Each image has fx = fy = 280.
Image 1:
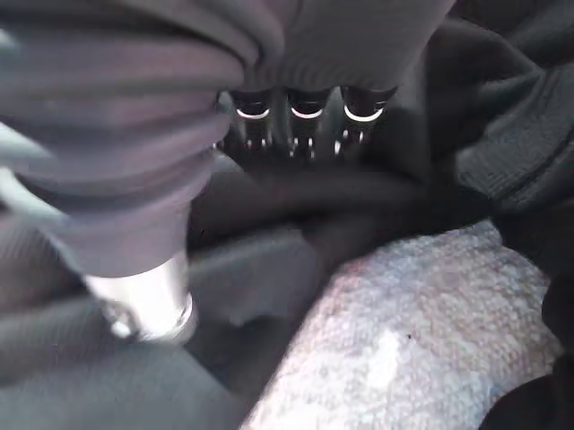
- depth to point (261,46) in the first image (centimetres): 6.2
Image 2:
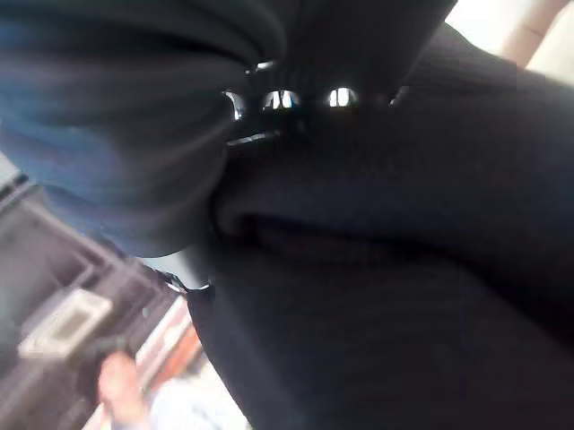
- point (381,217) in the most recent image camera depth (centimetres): 6.2
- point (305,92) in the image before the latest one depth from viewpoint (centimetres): 9.1
